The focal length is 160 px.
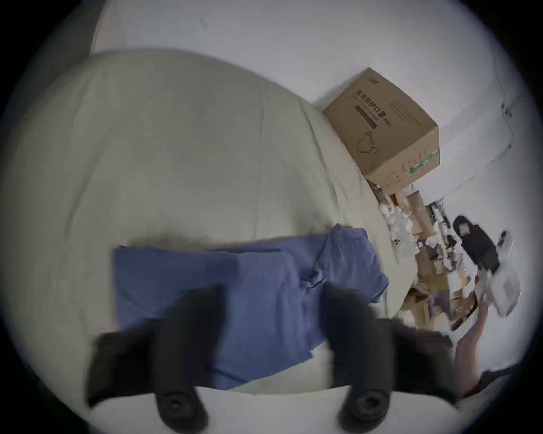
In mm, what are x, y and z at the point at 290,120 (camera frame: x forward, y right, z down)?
(492, 66, -340)

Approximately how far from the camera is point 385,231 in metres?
0.569

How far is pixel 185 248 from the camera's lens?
16.5 cm

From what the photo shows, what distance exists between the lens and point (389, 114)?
1.880ft

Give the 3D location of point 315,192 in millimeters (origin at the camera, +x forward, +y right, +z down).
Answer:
(357, 99, -58)

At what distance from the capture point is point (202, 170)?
0.219 m

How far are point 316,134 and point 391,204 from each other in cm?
76.0

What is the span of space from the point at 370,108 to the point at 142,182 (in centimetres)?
105.3

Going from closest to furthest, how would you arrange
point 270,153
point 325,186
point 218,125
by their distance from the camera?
point 218,125, point 270,153, point 325,186

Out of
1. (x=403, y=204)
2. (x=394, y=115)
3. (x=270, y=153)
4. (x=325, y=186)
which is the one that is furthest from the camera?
(x=403, y=204)

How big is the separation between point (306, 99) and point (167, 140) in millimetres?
998

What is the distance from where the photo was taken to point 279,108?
0.499 metres

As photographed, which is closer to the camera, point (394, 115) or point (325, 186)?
point (325, 186)

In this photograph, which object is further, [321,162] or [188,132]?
[321,162]

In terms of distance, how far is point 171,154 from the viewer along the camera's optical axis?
19.9 centimetres

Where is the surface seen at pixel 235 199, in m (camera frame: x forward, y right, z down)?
(0.230, -0.054, -0.026)

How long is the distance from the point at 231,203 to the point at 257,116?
0.300m

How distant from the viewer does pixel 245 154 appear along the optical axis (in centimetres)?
28.5

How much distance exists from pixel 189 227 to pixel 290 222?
16.3 centimetres

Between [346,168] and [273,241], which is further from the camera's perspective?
[346,168]

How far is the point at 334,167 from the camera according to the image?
503mm

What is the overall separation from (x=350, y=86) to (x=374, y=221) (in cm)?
92.7

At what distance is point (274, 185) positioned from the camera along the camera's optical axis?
0.950ft
